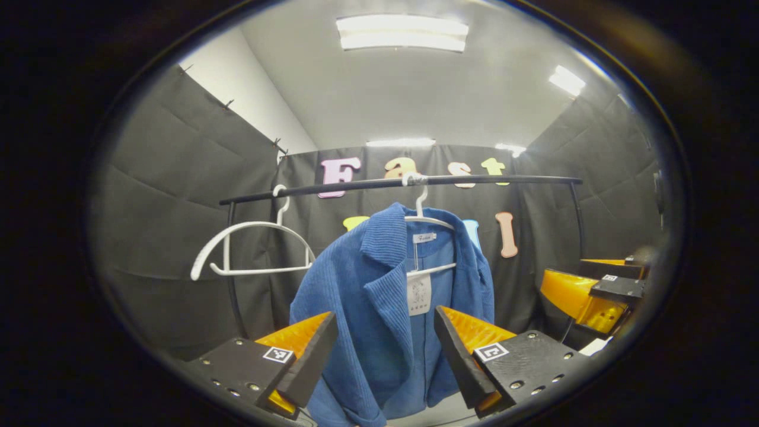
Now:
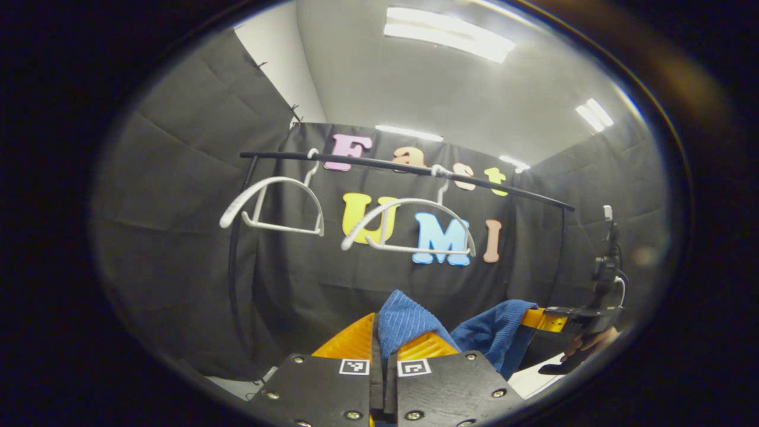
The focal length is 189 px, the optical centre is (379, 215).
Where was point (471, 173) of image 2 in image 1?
[468, 170]
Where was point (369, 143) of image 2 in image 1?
[357, 163]
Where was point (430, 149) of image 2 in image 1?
[420, 155]
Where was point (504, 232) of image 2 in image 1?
[517, 222]
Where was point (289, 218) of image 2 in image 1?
[293, 253]
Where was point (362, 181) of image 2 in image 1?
[359, 203]
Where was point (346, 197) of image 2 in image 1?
[346, 222]
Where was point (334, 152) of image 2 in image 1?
[325, 179]
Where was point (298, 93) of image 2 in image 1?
[280, 125]
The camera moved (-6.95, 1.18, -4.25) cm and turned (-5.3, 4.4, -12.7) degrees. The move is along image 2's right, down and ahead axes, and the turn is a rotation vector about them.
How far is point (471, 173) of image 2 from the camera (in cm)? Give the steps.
In image 1: (468, 170)
Lens distortion: too large to triangulate
Depth by eye ~ 120.1 cm
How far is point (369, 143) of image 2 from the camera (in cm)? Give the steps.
In image 1: (357, 163)
Lens distortion: too large to triangulate
Depth by eye ~ 123.4 cm
